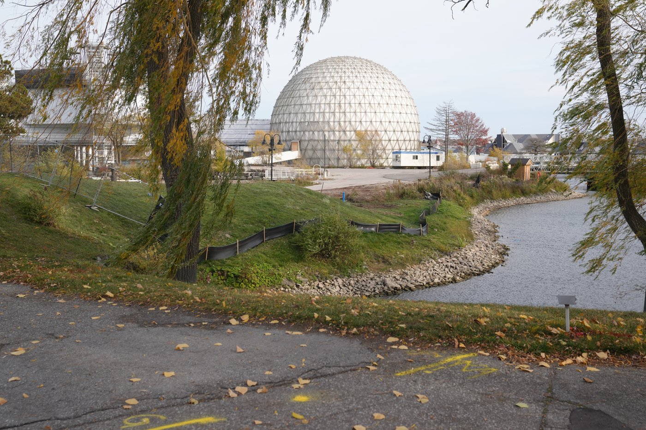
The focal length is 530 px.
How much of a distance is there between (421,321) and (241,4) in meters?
6.98

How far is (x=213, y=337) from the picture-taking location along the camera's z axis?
6879 millimetres

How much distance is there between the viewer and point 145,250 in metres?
11.6

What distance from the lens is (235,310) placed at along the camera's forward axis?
26.8 ft

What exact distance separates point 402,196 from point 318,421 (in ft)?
113

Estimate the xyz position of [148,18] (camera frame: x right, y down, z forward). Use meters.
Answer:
(-3.09, -3.49, 9.47)

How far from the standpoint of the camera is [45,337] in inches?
268

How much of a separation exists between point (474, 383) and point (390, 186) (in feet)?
114

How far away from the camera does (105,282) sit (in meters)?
9.83

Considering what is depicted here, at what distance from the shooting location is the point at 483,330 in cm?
720

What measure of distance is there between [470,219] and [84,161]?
26.5m

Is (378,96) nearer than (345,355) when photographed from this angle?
No

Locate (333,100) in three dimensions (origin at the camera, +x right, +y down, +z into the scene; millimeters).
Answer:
(1558, -16513, 76875)

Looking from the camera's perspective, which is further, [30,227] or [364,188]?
[364,188]

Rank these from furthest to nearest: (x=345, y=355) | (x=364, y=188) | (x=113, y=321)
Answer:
(x=364, y=188), (x=113, y=321), (x=345, y=355)

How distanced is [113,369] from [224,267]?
455 inches

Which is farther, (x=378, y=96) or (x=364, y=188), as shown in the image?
(x=378, y=96)

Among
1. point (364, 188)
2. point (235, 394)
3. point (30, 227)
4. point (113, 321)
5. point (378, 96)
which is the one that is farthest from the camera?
point (378, 96)

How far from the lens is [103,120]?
10.1 meters

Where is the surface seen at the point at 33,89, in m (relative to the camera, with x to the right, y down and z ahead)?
(-5.71, -2.49, 10.55)

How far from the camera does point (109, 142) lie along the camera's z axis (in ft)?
37.0

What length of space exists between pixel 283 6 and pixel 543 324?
818cm

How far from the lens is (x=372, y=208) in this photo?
32688 mm
